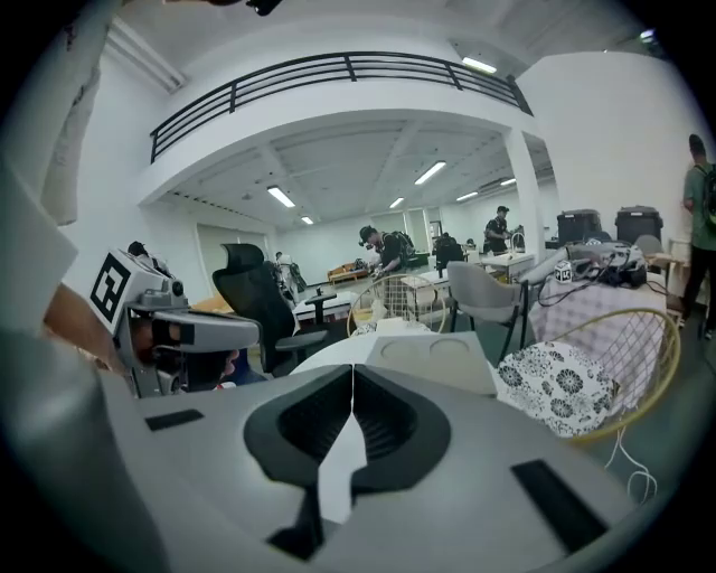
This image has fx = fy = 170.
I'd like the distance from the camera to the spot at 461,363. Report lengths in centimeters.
26.4 centimeters
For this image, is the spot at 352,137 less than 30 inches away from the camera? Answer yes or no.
no
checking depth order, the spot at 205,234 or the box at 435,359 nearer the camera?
the box at 435,359
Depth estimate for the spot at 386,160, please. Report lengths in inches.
111.4 inches
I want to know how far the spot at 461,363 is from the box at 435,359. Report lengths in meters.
0.050 meters
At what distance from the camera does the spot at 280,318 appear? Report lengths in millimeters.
1040 millimeters
